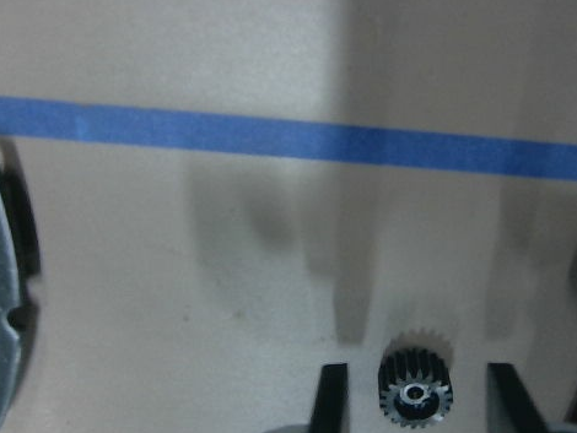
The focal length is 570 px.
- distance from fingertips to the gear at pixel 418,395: 0.010 m.
